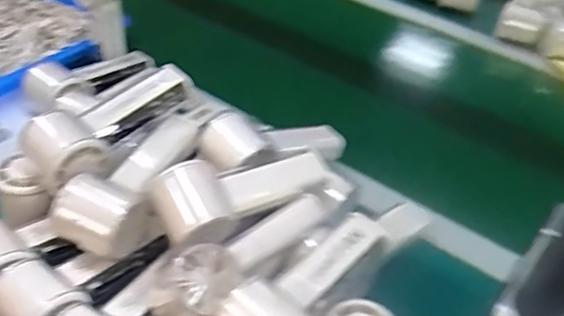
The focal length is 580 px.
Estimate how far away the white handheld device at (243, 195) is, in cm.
49.2
